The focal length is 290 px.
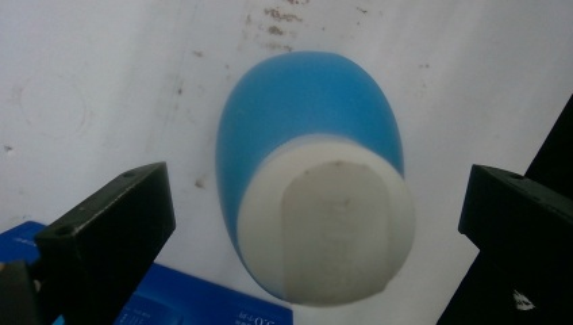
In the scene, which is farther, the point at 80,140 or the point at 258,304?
the point at 258,304

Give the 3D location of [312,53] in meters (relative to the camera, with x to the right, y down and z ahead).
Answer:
(0.020, -0.083, 0.222)

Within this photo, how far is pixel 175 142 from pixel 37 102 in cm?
11.0

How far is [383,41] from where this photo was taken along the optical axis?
0.726 ft

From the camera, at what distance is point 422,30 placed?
220mm

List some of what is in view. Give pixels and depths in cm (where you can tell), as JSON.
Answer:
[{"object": "white sheet", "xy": [102, 81], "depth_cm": 22.4}, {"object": "blue bottle", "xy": [304, 127]}]

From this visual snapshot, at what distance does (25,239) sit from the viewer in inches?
9.03

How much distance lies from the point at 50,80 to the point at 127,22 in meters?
0.076

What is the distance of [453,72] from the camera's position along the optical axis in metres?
0.228

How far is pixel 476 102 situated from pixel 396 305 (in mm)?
195

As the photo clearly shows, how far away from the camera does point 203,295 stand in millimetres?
246

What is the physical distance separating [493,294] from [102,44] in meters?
0.418

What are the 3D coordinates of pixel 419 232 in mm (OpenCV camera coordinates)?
(118, 61, 259)

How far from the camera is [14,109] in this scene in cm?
22.8

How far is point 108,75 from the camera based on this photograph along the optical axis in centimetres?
22.3

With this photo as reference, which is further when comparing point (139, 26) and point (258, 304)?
point (258, 304)

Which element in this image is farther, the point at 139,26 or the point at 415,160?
the point at 415,160

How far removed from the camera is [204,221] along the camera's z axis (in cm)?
25.3
